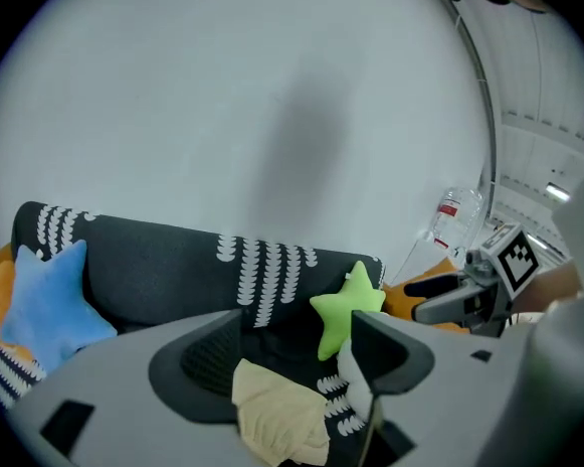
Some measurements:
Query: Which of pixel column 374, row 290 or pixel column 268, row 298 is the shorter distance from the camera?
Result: Pixel column 268, row 298
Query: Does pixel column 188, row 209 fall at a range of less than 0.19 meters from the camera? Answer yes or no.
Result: No
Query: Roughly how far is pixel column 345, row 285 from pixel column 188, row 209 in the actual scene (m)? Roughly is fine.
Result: 0.55 meters
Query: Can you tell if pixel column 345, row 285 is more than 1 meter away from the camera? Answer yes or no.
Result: No
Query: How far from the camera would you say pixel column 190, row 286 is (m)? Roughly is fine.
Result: 0.34 meters
